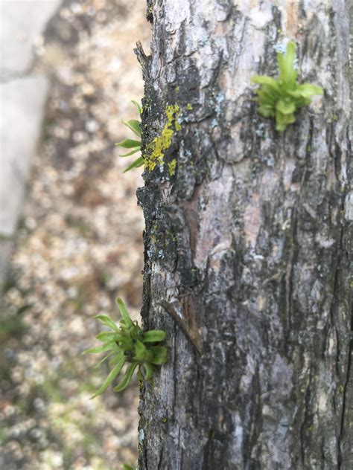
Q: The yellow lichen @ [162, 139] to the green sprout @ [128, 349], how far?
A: 9.3 cm
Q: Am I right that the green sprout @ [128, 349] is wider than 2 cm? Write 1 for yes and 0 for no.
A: 1
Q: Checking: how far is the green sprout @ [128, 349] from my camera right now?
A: Approximately 30.7 cm.
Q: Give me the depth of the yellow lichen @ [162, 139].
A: Roughly 29.9 cm.
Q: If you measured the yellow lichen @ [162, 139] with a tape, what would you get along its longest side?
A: Best guess, 3.1 cm.
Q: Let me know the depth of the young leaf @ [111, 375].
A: Depth: 30.2 cm.
